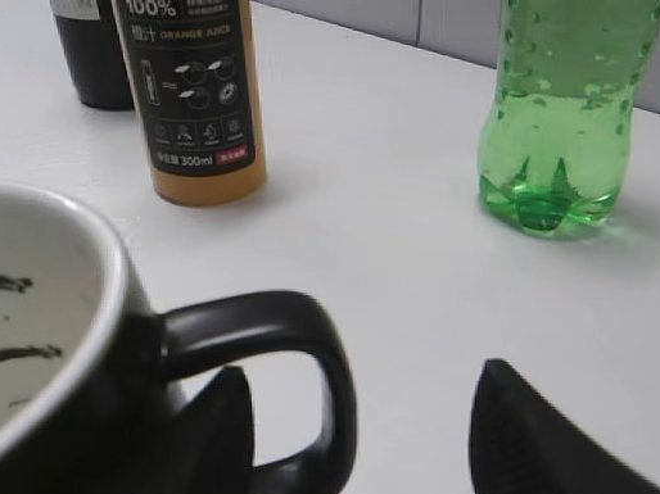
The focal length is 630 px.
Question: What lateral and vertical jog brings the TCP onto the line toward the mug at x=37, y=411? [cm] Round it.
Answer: left 4 / up 3

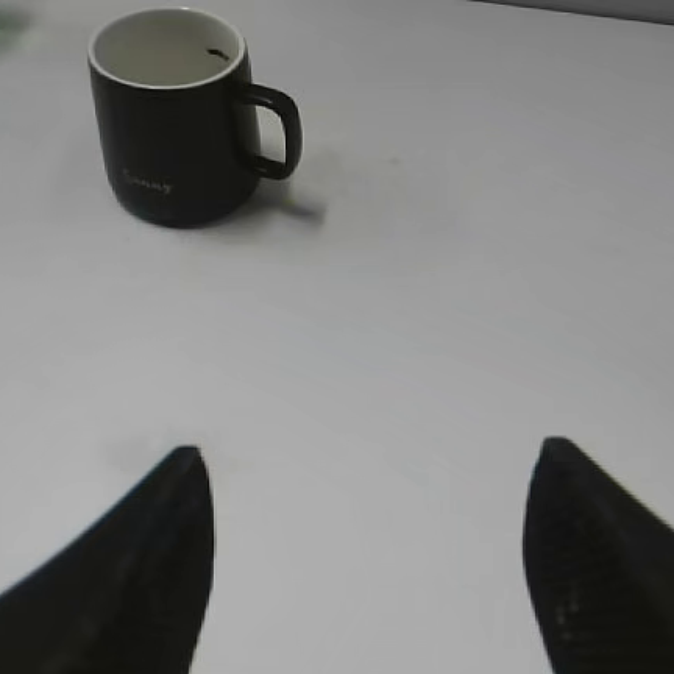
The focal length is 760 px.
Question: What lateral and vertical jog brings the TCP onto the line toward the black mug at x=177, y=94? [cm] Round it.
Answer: left 9 / up 3

